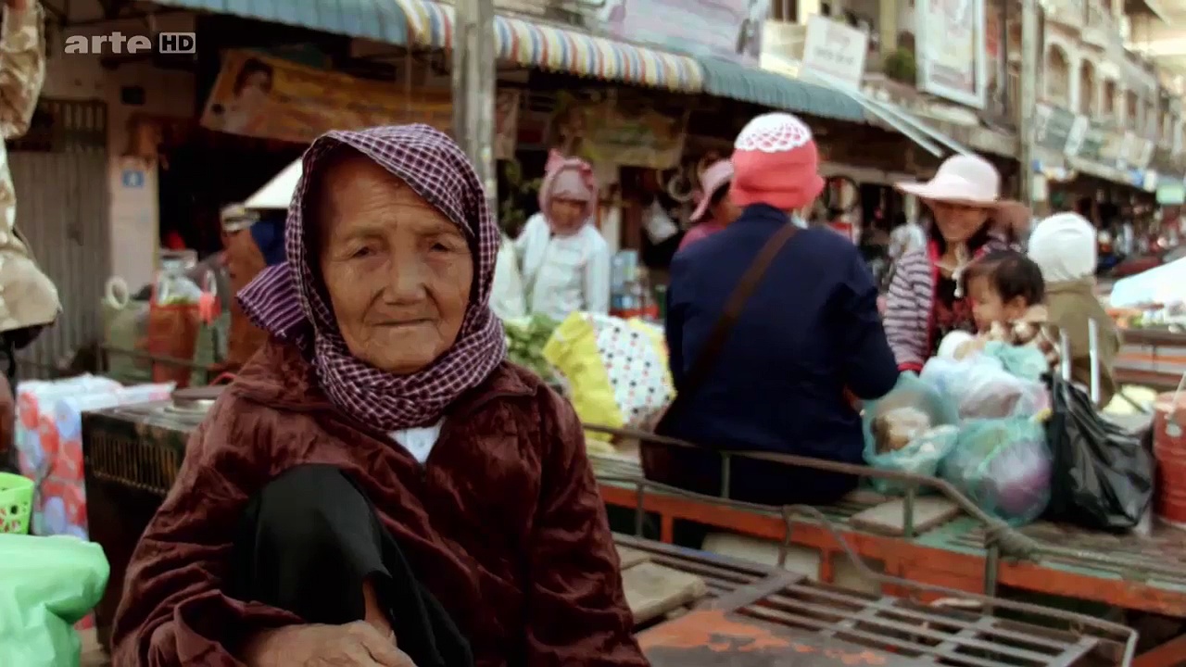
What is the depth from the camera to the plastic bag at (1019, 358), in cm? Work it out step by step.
Opposite edges: (987, 342), (1047, 372)
Physical size across the view ≈ 24.2 cm
Size in the image = sqrt((1047 - 987)^2 + (372 - 342)^2) = 67 px
Focal length ≈ 1090 px
Distance from the camera = focal length * physical size / size in the image = 1090 * 24.2 / 67 = 393.7 cm
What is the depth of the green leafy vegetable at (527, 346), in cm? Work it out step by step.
Opposite edges: (544, 316), (544, 380)
Physical size across the view ≈ 29.9 cm
Size in the image = 380 - 316 = 64 px
Distance from the camera = focal length * physical size / size in the image = 1090 * 29.9 / 64 = 509.2 cm
